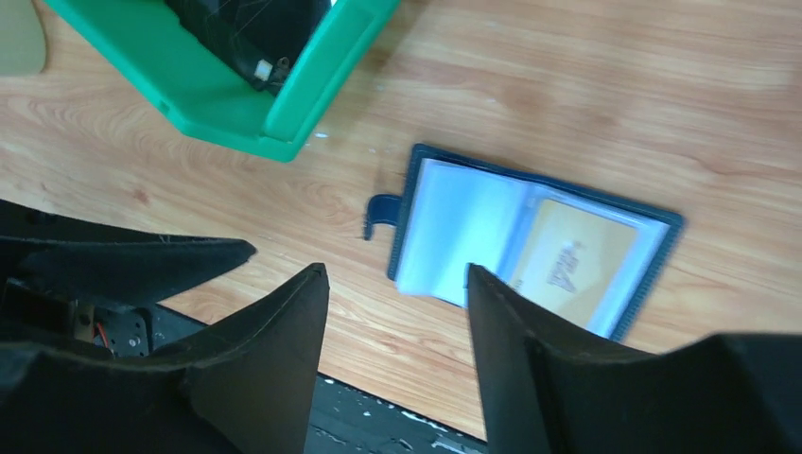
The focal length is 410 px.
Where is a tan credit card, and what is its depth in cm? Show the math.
Position in the image: (577, 246)
Edges: (527, 237), (612, 279)
Apparent size = √((612 - 527)² + (279 - 237)²) = 95 px
Physical size ≈ 5.4 cm
Depth = focal length × physical size / apparent size = 410 × 5.4 / 95 = 23.3 cm
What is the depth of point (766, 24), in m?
0.18
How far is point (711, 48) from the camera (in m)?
0.19
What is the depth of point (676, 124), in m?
0.21
